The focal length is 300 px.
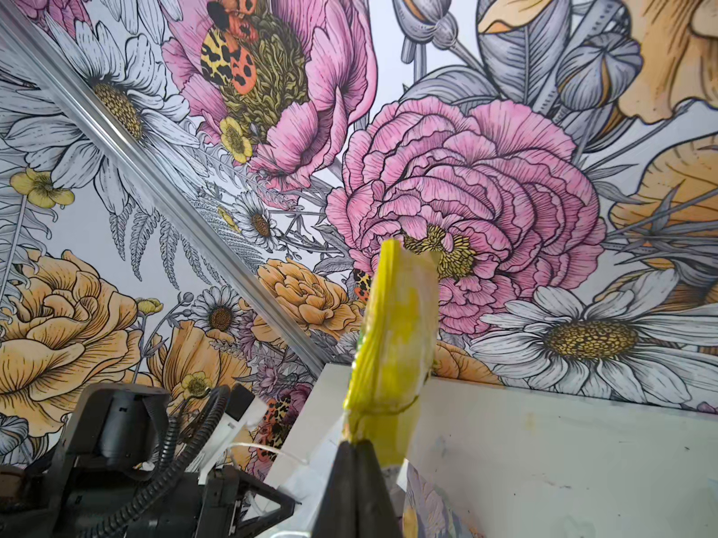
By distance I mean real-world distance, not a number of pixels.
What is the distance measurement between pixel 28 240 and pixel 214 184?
0.275m

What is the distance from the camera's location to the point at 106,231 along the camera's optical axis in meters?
0.520

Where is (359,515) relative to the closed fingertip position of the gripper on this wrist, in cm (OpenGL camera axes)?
(0.1, 0.5, 3.0)

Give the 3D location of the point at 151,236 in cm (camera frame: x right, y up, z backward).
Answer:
(-39.5, 5.7, -57.0)

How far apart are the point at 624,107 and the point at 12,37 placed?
0.776m

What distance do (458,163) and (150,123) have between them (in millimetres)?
495

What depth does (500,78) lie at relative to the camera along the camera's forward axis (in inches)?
10.48

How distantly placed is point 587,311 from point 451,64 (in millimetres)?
315

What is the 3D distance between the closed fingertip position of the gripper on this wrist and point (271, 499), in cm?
30.8

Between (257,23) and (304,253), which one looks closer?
(257,23)

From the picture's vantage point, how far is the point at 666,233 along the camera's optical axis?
0.285m

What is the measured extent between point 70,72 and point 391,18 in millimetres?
543

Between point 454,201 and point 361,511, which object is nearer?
point 361,511

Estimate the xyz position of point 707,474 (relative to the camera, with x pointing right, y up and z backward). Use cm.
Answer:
(41.5, -22.8, -35.4)

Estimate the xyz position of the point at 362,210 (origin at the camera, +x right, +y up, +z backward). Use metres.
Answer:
(0.004, 0.075, -0.427)

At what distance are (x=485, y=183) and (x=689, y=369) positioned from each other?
33.5 cm

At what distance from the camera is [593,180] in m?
0.284

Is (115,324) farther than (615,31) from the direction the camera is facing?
Yes

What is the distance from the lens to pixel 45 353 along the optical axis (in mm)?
451

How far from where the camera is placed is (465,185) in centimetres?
34.0

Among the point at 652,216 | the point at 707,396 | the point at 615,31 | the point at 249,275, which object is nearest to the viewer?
the point at 615,31

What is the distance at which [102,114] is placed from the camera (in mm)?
513

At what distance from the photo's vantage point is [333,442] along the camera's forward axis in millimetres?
352

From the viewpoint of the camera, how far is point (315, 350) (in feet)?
2.647

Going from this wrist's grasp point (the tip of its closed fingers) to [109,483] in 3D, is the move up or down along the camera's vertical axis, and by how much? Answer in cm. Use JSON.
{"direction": "down", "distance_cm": 12.1}

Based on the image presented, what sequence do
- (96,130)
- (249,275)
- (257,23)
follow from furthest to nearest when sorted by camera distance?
(249,275), (96,130), (257,23)

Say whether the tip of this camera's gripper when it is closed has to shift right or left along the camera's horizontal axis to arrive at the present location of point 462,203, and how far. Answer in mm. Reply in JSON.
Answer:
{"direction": "right", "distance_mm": 121}
